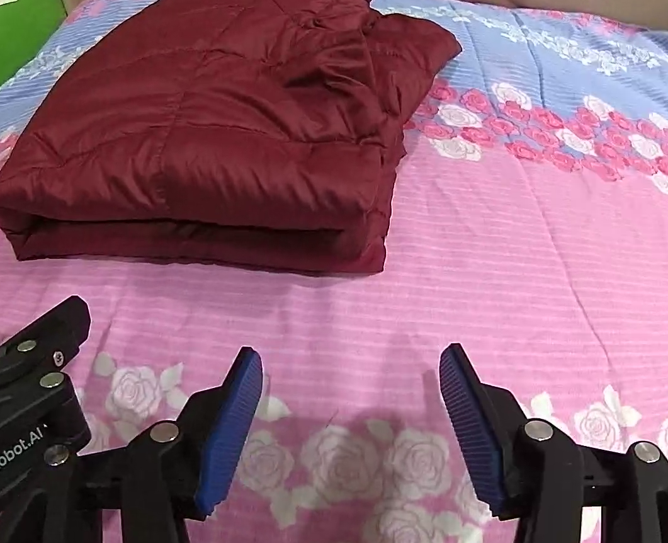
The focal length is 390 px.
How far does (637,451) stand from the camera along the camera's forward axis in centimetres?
6.2

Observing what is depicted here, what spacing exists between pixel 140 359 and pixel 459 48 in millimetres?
329

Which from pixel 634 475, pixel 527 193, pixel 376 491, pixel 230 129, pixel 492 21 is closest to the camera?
pixel 634 475

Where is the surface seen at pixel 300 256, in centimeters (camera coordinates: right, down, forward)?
(-1.6, -0.7, 18.1)

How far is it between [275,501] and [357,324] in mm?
84

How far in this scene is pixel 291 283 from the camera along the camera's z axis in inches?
7.33

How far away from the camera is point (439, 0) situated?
1.322 ft

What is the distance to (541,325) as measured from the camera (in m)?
0.168

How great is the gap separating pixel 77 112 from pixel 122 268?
9.5 centimetres

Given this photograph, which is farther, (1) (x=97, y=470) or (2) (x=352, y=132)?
(2) (x=352, y=132)

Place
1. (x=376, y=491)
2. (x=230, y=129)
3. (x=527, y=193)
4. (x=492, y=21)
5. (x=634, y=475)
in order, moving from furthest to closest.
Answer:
(x=492, y=21), (x=527, y=193), (x=230, y=129), (x=376, y=491), (x=634, y=475)

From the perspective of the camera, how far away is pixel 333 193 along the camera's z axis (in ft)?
0.500

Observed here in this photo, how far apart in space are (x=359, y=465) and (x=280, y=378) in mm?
49

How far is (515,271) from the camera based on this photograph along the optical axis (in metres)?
0.188

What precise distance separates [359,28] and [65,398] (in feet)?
0.820

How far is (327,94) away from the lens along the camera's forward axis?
0.185 metres

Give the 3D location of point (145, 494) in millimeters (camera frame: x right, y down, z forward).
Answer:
(-37, 43, 60)

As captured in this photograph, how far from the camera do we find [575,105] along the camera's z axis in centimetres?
29.7

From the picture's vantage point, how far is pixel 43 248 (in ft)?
0.625

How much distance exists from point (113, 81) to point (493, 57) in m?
0.341

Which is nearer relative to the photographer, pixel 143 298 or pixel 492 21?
pixel 143 298

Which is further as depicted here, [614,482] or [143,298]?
[143,298]

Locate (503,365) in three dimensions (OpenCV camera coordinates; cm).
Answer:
(7.4, 4.2, 15.7)
